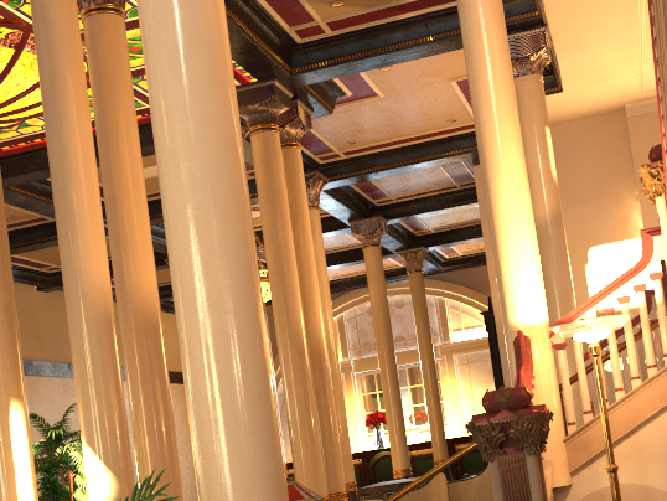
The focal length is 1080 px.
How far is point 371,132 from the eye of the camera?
1688cm

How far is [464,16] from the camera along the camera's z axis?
8.59 meters

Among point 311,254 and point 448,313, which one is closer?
point 311,254

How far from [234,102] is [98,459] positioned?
14.2 ft

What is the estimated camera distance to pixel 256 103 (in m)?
13.2

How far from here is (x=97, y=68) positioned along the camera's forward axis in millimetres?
9413

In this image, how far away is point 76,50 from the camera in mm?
8665

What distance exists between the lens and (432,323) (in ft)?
97.3

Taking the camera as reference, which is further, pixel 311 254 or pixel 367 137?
pixel 367 137

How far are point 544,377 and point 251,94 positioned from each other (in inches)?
254

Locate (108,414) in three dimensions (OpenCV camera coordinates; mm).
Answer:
(-1652, 1230, 8069)

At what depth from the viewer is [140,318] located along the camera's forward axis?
8.99 m

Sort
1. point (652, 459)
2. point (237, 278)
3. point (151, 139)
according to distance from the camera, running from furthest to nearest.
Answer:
point (151, 139) → point (652, 459) → point (237, 278)

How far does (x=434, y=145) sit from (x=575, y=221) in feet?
8.81

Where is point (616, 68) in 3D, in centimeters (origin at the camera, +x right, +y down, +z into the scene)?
(410, -262, 1586)

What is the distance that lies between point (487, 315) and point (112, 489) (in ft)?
36.2

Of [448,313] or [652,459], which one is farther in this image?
[448,313]

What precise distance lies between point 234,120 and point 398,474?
664 inches

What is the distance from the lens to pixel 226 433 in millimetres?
4110

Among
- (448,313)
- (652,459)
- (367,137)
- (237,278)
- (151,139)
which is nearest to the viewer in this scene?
(237,278)

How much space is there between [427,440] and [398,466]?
20.3ft

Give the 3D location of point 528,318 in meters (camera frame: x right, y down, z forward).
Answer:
(1.49, 0.51, 8.06)

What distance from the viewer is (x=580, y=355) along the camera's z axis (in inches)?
317
